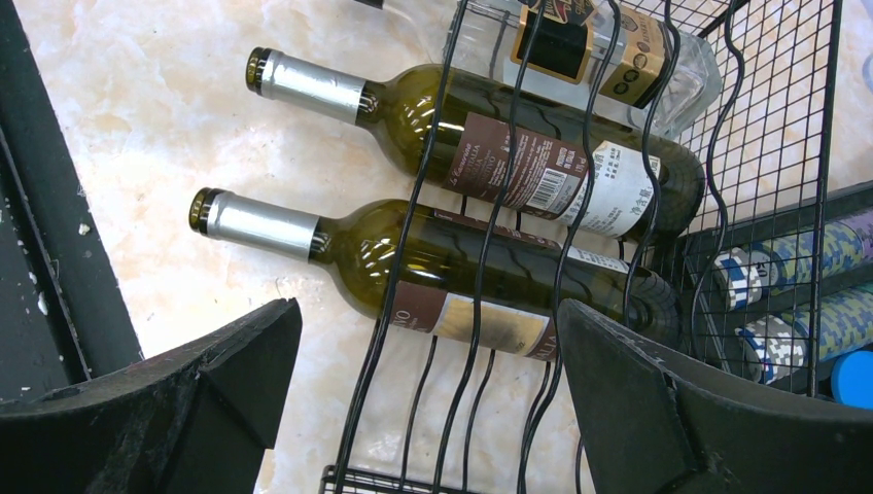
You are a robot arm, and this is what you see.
1. Are my finger tips less than 10 inches off from the labelled bottle @ (568, 56)? Return a boolean.
True
2. Sideways distance, fingertips to the brown label @ (547, 177), in inches? Reply in plain English.
Measured sideways from the fingers, the position of the brown label @ (547, 177) is 2.8 inches to the right.
3. Is the gripper going to be short of the wine bottle @ (350, 244) even after moving 7.8 inches in the direction it points? Return a boolean.
False
4. Q: lateral offset of the wine bottle @ (350, 244) from the end effector's fingertips. (Unit: inches) Reply in plain English.
Taken left-right from the claw, the wine bottle @ (350, 244) is located 1.7 inches to the left.
5. The brown label @ (547, 177): still ahead of the fingertips after they advance 12 inches in the direction they face? Return a boolean.
False
